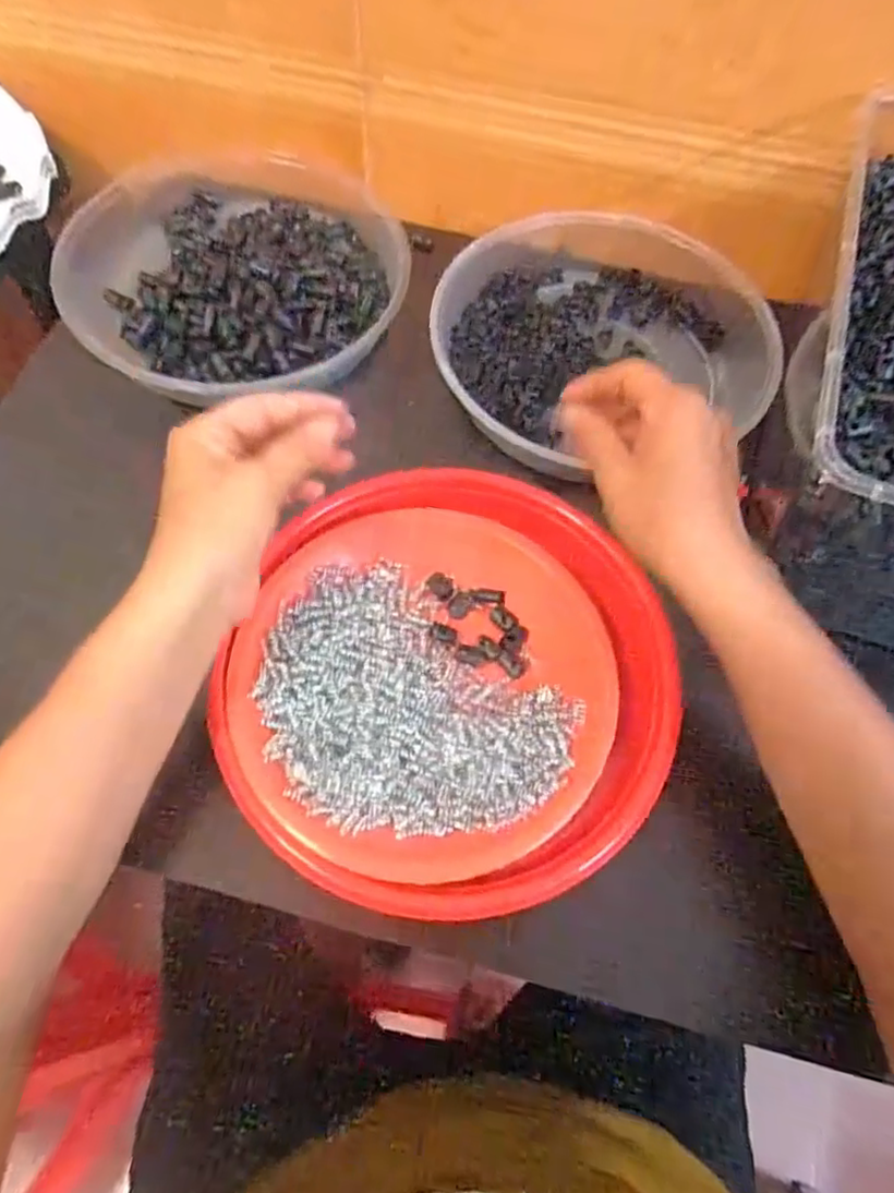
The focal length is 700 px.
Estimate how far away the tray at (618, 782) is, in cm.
37.3
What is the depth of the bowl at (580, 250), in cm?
48.4
